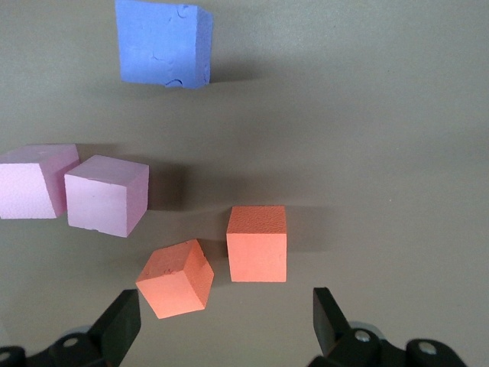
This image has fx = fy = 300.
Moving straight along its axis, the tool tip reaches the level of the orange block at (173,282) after 153 millimeters.
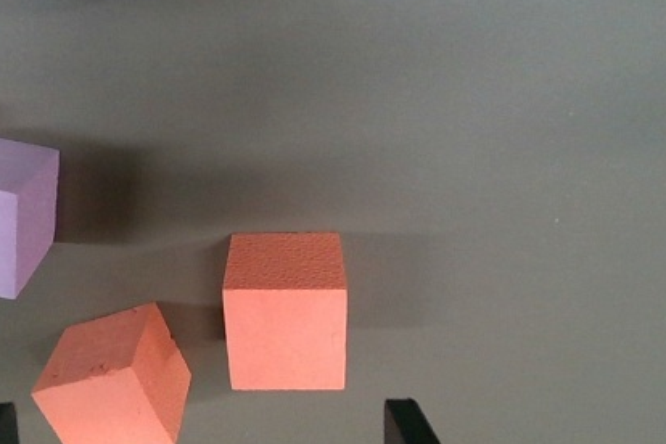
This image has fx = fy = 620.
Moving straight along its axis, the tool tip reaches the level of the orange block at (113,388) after 157 millimeters.
